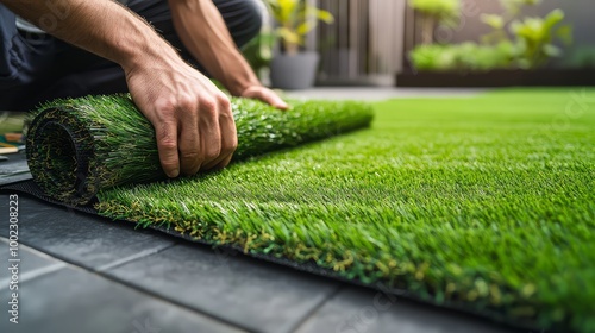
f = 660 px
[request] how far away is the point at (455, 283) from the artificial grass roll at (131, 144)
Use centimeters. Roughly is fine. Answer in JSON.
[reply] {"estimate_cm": 46}
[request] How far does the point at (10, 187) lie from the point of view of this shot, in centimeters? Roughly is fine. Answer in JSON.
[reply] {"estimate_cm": 93}
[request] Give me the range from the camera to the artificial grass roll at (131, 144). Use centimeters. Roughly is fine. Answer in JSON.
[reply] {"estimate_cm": 86}
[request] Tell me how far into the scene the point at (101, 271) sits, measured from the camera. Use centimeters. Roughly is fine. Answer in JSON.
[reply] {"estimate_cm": 69}
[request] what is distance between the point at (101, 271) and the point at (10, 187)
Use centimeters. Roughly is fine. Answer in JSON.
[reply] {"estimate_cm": 32}
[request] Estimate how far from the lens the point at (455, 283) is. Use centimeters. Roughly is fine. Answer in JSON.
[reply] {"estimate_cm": 61}
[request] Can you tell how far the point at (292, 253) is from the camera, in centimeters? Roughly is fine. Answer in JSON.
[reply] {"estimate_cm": 69}
